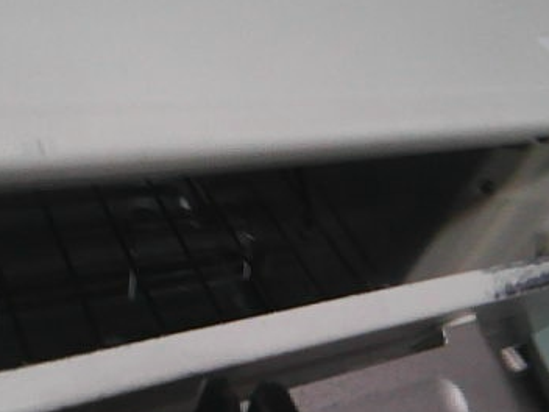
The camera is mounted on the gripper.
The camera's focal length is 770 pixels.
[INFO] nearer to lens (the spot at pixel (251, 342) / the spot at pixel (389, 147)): The spot at pixel (251, 342)
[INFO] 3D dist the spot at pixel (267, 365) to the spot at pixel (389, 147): 8.4 centimeters
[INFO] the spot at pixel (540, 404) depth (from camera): 38.9 centimeters
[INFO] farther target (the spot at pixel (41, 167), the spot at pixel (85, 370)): The spot at pixel (41, 167)
